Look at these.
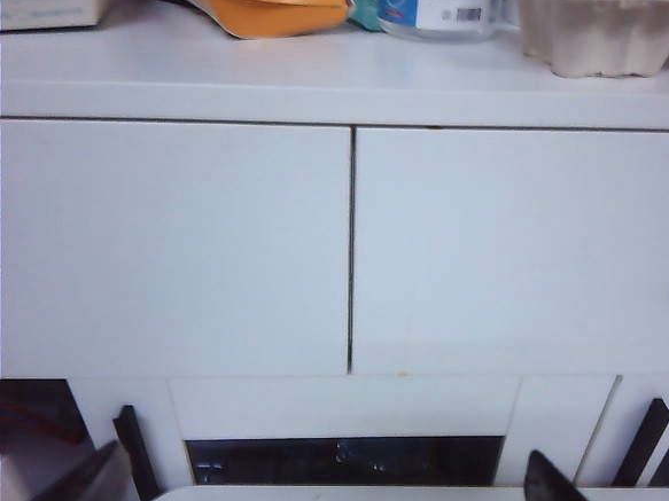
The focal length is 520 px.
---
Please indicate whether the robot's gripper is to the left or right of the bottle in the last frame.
Left.
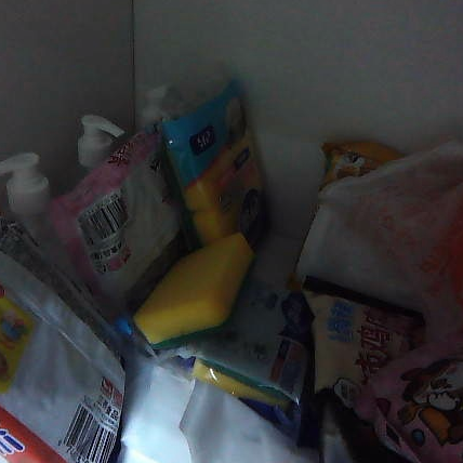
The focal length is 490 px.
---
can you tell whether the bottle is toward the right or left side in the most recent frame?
Left.
